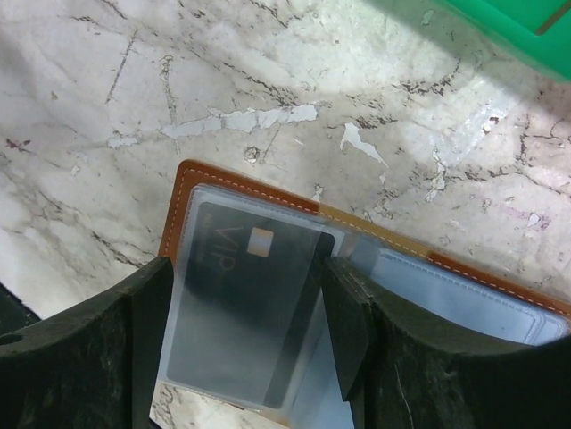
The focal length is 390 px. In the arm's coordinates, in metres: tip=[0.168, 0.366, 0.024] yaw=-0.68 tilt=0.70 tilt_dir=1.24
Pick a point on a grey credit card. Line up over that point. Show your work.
Grey credit card: pixel (248, 297)
Spot straight below the gripper: (252, 260)
Error right in the image: about -0.002 m
Error up in the image: about -0.016 m
Image right, in the arm's axes = (cos(yaw), sin(yaw)) = (cos(-0.68), sin(-0.68)) = (0.778, -0.629)
Image up, in the arm's axes = (-sin(yaw), cos(yaw)) = (0.629, 0.778)
Move = error right * image right + error up * image up = -0.002 * (0.778, -0.629) + (-0.016) * (0.629, 0.778) = (-0.012, -0.011) m
Goal = tip + move = (0.168, 0.366) + (-0.012, -0.011) = (0.156, 0.355) m
Distance to move = sqrt((-0.012)^2 + (-0.011)^2) = 0.016 m
Lined up before moving (within 0.02 m)? 0.016 < 0.02, so yes
